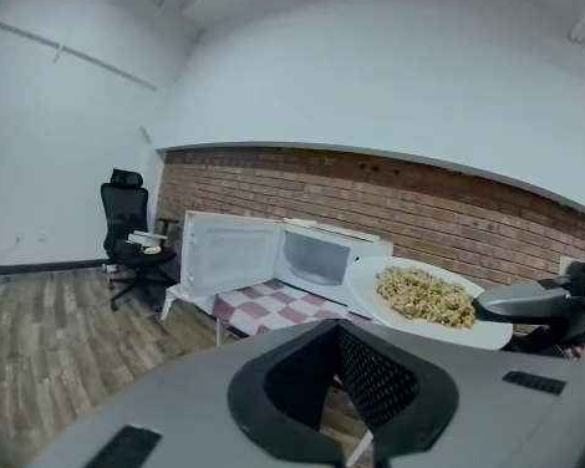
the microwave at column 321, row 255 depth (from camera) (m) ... 0.79
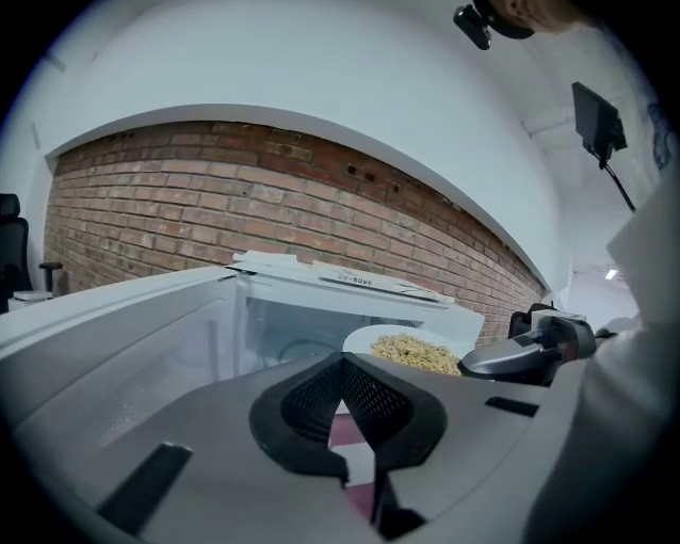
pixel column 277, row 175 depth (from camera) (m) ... 0.48
